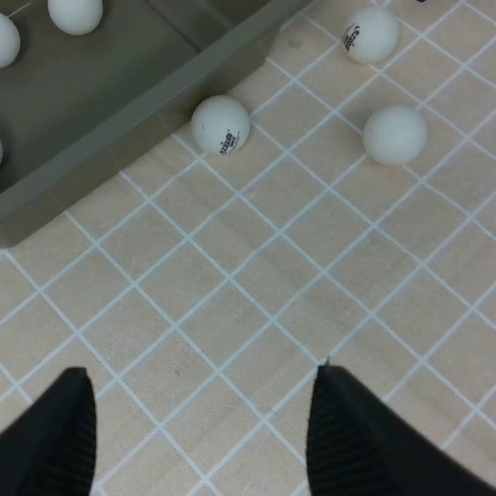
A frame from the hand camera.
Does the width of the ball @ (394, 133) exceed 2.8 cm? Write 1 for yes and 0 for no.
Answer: 1
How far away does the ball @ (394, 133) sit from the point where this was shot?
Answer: 40.0 cm
